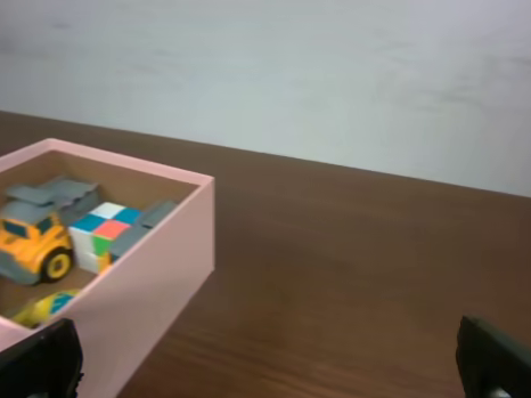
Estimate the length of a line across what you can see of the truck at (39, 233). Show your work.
Real size ≈ 11.0 cm
Edge pixels: (22, 283), (60, 177)
Size in the image = √((60 − 22)² + (283 − 177)²) = 113 px
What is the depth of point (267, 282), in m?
0.36
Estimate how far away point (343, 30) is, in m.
0.52
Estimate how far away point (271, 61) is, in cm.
56.7
